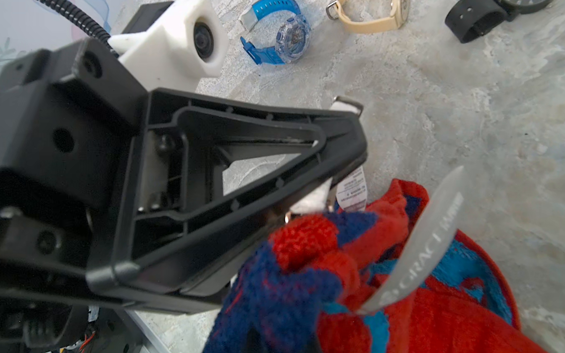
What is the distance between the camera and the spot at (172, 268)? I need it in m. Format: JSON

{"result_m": 0.083}

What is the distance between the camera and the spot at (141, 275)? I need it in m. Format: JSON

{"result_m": 0.077}

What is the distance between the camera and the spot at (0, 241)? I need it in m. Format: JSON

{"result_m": 0.069}

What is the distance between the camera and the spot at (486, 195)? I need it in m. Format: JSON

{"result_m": 0.200}

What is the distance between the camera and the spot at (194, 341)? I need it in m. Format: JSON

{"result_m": 0.290}

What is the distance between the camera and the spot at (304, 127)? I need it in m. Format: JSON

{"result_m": 0.097}

